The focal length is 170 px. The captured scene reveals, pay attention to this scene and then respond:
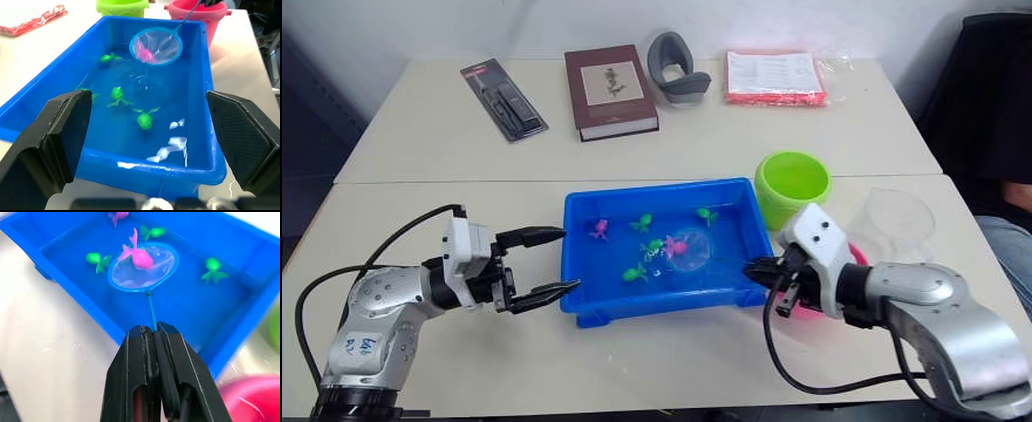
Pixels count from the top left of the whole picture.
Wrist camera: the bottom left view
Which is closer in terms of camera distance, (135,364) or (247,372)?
(135,364)

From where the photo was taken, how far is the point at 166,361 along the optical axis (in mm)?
62

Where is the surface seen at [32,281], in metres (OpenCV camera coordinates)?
(-0.177, -0.056, 0.281)

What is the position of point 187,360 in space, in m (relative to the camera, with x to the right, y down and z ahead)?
(0.017, 0.016, 0.061)

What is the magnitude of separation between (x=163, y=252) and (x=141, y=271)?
34 mm

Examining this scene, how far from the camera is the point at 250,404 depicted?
6.54 inches

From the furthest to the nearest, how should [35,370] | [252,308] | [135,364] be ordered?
[35,370] > [252,308] > [135,364]

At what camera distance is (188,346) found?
2.64 inches

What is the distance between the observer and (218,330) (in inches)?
7.92

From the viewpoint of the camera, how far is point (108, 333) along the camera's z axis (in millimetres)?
144

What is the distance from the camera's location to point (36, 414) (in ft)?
0.637

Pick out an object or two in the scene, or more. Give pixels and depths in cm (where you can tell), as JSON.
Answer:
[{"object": "pink fish", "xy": [137, 255], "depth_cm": 19.5}, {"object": "blue-rimmed net", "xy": [135, 278]}]

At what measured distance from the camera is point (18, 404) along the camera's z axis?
0.201m

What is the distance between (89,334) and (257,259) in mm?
233

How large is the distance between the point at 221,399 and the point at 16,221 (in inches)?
11.57

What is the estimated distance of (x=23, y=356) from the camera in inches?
9.01

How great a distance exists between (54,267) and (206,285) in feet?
0.612
